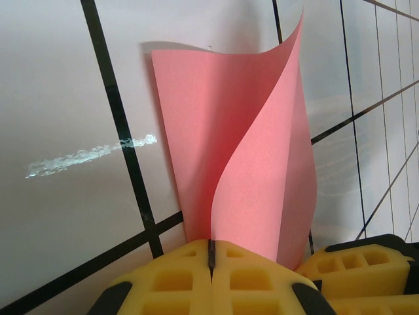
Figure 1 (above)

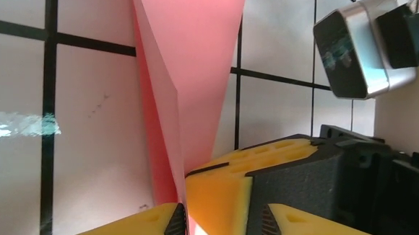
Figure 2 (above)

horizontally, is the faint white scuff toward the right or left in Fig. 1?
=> left
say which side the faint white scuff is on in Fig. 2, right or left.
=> left
